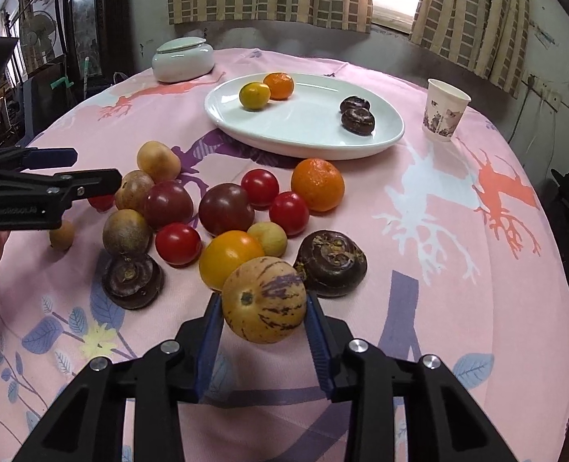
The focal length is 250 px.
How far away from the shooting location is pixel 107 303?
0.459 ft

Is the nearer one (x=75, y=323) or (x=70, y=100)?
(x=75, y=323)

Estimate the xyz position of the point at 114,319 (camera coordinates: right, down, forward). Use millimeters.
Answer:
(-114, 60, 133)

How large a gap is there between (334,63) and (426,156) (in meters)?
0.375

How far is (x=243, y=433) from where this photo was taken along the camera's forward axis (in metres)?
0.101

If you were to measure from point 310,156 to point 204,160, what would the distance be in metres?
0.107

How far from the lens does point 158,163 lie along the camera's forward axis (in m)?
0.190

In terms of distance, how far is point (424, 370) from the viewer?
0.202 ft

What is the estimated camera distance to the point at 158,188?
0.552 ft

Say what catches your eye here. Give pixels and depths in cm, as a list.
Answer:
- lidded jar (183,60): 38.0 cm
- striped pepino melon (265,300): 10.1 cm
- paper cup (445,110): 27.4 cm

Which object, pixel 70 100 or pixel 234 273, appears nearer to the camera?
pixel 234 273

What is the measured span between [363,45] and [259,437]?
1.124 m

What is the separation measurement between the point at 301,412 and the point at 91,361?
10.9 centimetres

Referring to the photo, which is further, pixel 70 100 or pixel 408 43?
pixel 70 100

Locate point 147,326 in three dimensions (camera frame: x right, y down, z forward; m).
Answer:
(-0.087, 0.061, 0.135)

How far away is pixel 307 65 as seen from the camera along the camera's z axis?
47.5 cm

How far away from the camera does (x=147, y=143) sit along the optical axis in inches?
7.66

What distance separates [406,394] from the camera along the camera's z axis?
0.209 ft
